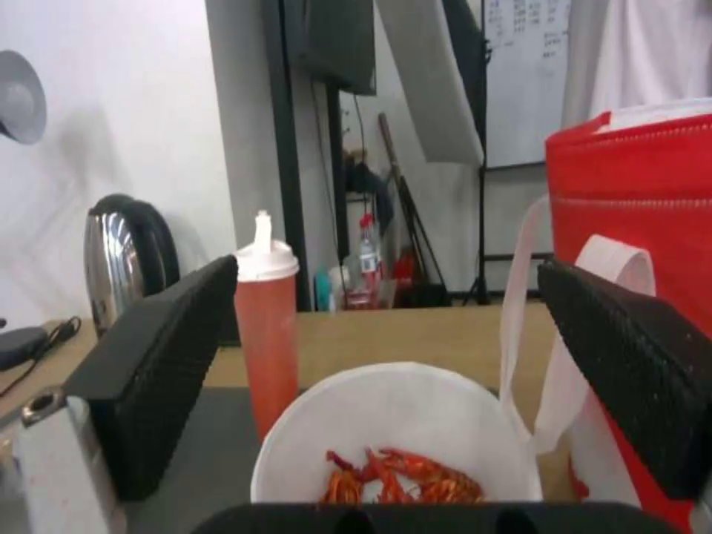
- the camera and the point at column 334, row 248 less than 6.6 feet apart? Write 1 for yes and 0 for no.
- 1
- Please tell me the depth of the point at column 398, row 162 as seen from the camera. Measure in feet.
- Depth: 9.2 feet.
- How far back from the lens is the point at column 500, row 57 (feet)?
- The depth is 7.3 feet.
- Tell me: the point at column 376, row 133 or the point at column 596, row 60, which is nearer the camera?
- The point at column 596, row 60 is the nearer one.
